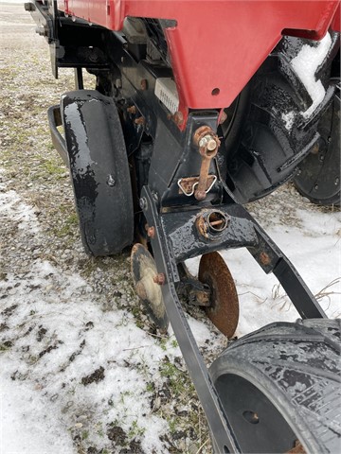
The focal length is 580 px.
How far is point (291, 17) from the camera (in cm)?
108.6
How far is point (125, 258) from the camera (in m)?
1.72
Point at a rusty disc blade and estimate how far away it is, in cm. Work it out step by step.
Pixel: (220, 293)
Edges: (210, 253), (230, 337)
Size in the image = sqrt((230 - 210)**2 + (337 - 253)**2) = 86 px
Actual size ~ 22.0 cm
Depth = focal length * actual size / size in the image = 580 * 22.0 / 86 = 148.4 cm
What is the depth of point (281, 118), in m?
1.42
